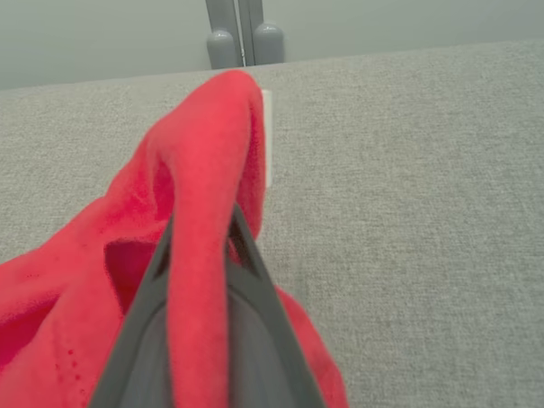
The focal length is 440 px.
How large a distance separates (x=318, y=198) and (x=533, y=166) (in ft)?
0.36

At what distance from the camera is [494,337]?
0.648 feet

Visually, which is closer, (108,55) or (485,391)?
(485,391)

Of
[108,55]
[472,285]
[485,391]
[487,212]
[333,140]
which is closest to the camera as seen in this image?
[485,391]

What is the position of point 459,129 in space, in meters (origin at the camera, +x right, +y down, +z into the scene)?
(0.106, -0.043, 0.274)

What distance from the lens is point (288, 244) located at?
0.743ft

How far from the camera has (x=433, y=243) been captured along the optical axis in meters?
0.23

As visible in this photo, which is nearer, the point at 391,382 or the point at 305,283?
the point at 391,382

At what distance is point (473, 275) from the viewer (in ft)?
0.70

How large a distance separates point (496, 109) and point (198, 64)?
17.72 inches

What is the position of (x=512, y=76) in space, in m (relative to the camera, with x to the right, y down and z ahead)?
(0.152, -0.082, 0.309)

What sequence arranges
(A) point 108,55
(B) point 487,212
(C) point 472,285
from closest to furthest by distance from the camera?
(C) point 472,285, (B) point 487,212, (A) point 108,55

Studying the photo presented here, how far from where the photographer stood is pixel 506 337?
0.20 metres

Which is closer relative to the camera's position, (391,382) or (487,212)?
(391,382)

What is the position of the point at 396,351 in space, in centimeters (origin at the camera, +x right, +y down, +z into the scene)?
(4.9, 5.9, 19.4)

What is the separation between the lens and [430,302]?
0.21m

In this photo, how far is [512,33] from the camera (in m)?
0.61

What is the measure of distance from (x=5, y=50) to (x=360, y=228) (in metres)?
0.63

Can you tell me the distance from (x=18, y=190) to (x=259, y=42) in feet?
1.43

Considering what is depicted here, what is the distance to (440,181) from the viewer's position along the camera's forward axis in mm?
249

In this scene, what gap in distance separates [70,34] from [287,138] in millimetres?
475

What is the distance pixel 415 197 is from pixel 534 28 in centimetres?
50.1

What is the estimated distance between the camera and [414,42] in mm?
623
